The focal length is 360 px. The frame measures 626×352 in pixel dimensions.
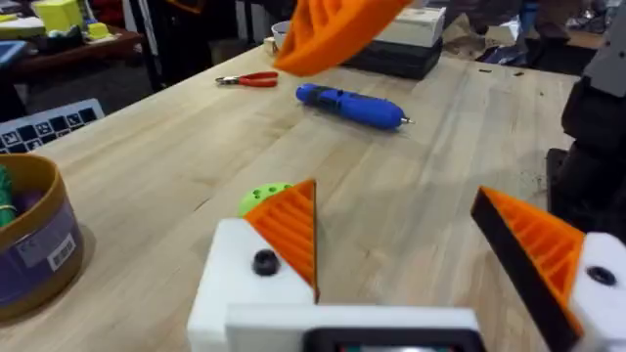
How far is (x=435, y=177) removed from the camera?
48.6cm

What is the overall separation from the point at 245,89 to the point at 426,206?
18.51 inches

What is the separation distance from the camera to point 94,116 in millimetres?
1454

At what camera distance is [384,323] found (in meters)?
0.099

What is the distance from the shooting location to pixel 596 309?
148mm

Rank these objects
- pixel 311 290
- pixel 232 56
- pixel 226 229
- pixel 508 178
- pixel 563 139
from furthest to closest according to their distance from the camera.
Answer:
pixel 232 56 > pixel 563 139 > pixel 508 178 > pixel 226 229 > pixel 311 290

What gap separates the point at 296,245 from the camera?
148 mm

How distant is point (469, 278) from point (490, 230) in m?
0.201

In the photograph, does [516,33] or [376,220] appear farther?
[516,33]

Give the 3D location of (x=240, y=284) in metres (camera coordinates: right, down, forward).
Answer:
(-0.025, 0.037, 0.125)

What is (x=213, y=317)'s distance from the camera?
114 mm

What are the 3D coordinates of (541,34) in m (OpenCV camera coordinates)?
(0.930, -0.584, 1.433)

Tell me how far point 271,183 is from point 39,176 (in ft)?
0.825

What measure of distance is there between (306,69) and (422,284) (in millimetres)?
268

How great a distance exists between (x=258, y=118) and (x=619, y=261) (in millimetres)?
555

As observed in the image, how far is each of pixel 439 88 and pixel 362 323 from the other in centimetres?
72.0

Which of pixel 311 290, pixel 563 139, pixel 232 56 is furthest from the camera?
pixel 232 56

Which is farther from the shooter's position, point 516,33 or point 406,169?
point 516,33

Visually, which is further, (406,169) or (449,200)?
(406,169)

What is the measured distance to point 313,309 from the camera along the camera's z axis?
0.337 feet

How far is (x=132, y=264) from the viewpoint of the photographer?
36.8cm

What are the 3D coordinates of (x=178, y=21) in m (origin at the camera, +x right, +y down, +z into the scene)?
(-0.848, -1.021, 2.293)

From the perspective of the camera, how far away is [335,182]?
47.9 centimetres
